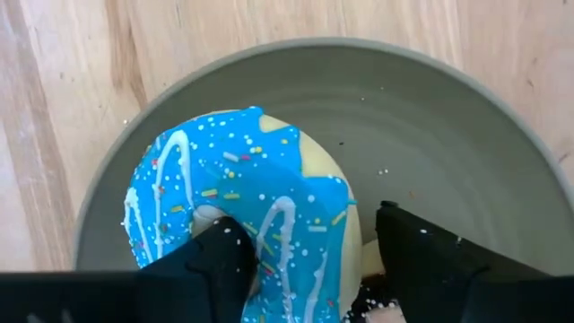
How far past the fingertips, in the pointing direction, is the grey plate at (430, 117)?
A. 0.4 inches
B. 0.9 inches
B.
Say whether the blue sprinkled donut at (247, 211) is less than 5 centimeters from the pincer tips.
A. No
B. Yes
B.
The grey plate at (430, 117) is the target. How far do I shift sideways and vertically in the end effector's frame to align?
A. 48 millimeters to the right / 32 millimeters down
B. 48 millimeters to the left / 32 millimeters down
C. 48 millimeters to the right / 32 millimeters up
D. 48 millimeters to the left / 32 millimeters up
C.
